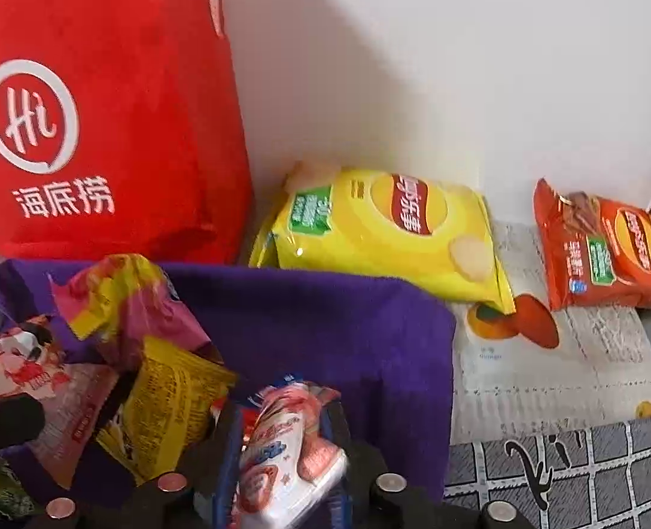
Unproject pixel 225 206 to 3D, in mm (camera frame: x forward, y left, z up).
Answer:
(240, 66, 40)

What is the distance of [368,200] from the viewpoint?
0.869ft

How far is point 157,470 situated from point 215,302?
118mm

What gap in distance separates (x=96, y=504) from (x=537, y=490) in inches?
9.85

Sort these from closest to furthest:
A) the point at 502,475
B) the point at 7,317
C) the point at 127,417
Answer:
the point at 127,417, the point at 502,475, the point at 7,317

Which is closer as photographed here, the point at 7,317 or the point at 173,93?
the point at 173,93

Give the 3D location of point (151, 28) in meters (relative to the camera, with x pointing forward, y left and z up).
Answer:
(0.131, 0.074, 0.113)

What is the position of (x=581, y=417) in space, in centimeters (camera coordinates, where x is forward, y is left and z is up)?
(18.9, -17.7, -9.2)

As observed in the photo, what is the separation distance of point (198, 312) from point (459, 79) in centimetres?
26.6

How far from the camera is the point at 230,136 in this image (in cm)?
24.8

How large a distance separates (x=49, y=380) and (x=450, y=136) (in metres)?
0.339

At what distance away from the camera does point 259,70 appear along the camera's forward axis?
0.838 ft

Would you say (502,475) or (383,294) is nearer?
(502,475)

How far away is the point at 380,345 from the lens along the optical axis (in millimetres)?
211

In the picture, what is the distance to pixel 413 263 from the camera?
24.3cm

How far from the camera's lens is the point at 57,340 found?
6.86 inches

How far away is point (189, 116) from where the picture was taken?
0.168 m

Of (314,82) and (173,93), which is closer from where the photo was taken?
(173,93)

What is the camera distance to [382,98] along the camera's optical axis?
27.3 centimetres

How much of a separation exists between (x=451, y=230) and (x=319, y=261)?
0.102 m

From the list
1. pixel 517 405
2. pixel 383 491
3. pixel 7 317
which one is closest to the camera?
pixel 383 491

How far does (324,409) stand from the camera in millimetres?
105

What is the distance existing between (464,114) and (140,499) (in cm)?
32.1
